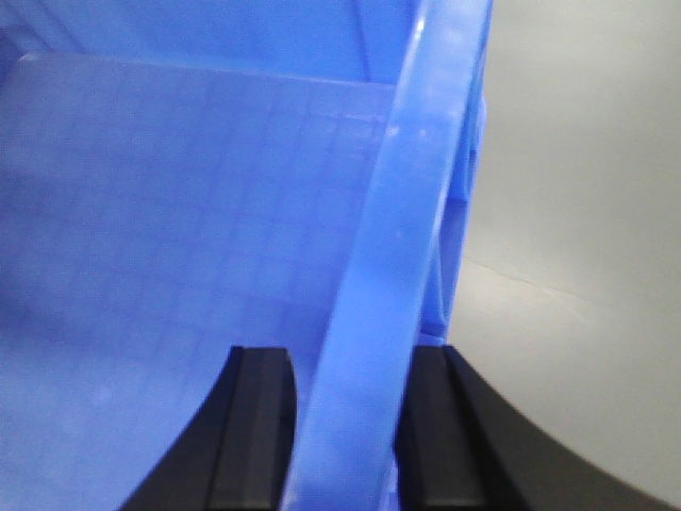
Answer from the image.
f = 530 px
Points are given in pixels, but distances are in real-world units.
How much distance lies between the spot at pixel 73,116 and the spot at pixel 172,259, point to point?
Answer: Roughly 0.133 m.
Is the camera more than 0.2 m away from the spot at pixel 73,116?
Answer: yep
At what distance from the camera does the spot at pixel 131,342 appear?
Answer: Around 0.276 m.
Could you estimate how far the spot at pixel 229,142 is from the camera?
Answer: 0.317 m from the camera.
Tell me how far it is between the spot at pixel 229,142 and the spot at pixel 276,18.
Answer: roughly 0.077 m
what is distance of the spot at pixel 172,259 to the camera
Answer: Approximately 0.290 m.
